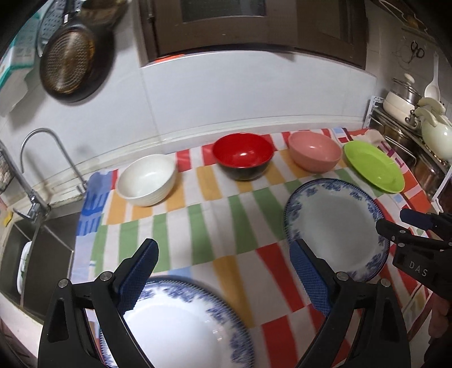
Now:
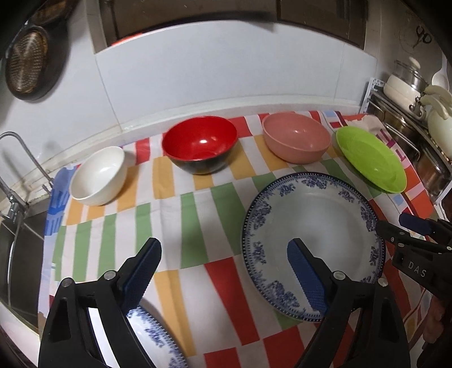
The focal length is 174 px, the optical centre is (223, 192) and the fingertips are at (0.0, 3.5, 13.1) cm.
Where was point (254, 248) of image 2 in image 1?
[293, 234]
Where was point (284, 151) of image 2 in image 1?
[306, 162]
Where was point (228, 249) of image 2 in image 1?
[273, 237]
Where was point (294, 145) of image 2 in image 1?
[314, 157]
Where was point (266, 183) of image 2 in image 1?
[295, 187]
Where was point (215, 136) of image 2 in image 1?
[253, 149]
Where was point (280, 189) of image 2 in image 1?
[307, 191]
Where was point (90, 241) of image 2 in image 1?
[138, 238]
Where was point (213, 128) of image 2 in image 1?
[251, 143]
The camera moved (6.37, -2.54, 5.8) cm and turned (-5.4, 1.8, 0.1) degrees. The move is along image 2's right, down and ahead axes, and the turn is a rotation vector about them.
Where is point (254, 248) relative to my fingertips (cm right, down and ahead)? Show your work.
Same point in image 1: (293, 234)
Lens distortion: too large to triangulate
Depth by eye: about 19.8 cm
Right of the camera: about 3.6 cm
Down from the camera: about 6.6 cm
From the fingertips = (right, down, depth) - fingertips = (3.6, 6.6, 19.8) - (0.0, 3.5, 13.1) = (3.6, 3.1, 6.7) cm
Between the fingers? no
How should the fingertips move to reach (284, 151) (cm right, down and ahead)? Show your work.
Same point in image 1: (306, 162)
Lens distortion: too large to triangulate
Depth by eye: about 25.7 cm
Right of the camera: about 9.6 cm
Down from the camera: about -6.6 cm
From the fingertips = (right, down, depth) - fingertips = (9.6, -6.6, 25.7) - (0.0, 3.5, 13.1) = (9.6, -10.1, 12.6) cm
Between the fingers? no
